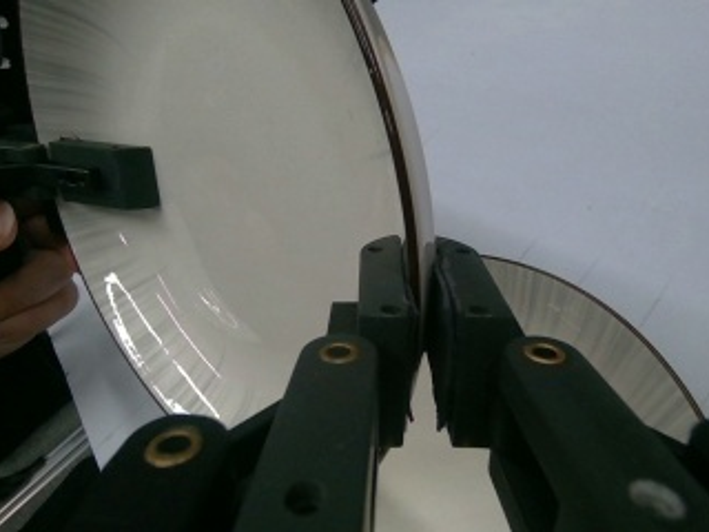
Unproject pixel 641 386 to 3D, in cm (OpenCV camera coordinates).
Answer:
(8.1, 3.4, 13.1)

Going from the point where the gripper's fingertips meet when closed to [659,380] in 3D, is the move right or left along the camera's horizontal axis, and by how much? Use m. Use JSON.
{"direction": "right", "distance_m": 0.069}

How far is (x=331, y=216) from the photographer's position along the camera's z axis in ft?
0.46

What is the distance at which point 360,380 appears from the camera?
0.213 ft

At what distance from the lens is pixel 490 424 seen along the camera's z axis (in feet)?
0.25

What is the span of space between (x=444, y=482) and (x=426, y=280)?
0.336 feet

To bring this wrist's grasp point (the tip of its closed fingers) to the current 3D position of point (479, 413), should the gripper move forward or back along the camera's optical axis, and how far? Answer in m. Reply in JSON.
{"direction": "back", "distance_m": 0.034}

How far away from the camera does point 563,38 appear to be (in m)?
0.35

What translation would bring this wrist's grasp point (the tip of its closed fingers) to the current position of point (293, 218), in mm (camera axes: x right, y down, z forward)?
(-33, -22, 44)

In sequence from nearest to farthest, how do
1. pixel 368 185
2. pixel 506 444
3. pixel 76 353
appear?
pixel 506 444, pixel 368 185, pixel 76 353

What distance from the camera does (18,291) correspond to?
0.24 metres

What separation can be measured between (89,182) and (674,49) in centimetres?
32.9

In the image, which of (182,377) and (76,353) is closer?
(182,377)

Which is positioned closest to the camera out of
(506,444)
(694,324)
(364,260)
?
(506,444)

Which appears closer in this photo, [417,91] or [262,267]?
[262,267]

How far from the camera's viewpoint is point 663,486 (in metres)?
0.04

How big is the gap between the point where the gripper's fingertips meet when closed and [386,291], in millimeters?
28

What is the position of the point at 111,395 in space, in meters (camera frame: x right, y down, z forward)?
(-0.134, 0.072, 0.272)

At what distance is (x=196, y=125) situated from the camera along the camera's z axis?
17.6 cm

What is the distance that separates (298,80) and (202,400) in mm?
123

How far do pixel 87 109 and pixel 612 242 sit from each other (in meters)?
0.23

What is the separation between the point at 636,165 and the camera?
0.765ft

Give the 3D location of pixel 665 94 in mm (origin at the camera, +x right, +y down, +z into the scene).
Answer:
(175, -96, 260)

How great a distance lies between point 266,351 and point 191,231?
2.18 inches

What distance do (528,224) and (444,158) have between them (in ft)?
0.29

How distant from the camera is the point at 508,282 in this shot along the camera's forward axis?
168 mm

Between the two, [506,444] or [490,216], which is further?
[490,216]
